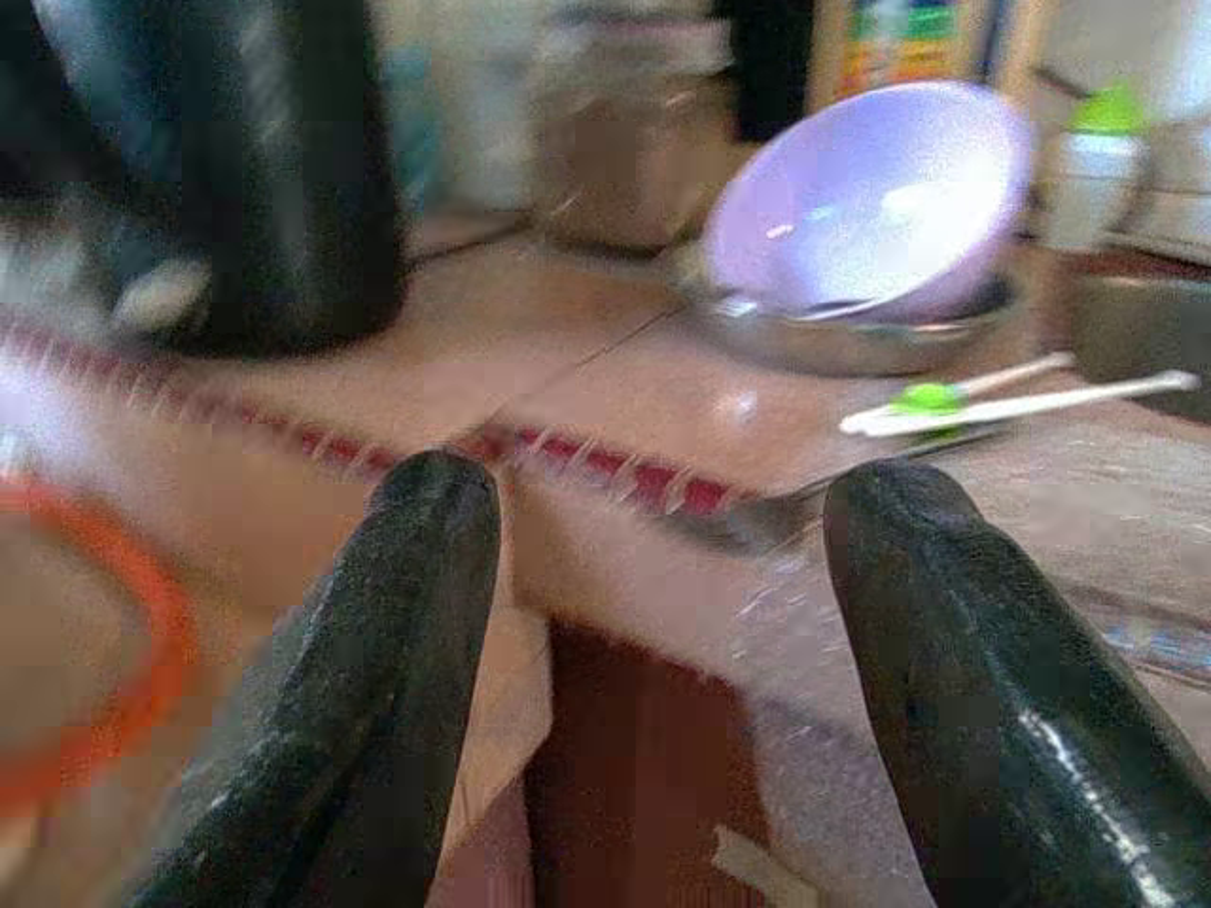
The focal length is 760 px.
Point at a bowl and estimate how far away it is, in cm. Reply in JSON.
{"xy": [873, 212], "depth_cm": 40.1}
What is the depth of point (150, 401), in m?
0.336
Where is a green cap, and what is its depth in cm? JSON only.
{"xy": [1111, 112], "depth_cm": 51.5}
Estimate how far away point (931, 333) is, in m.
0.325
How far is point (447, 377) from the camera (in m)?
0.344
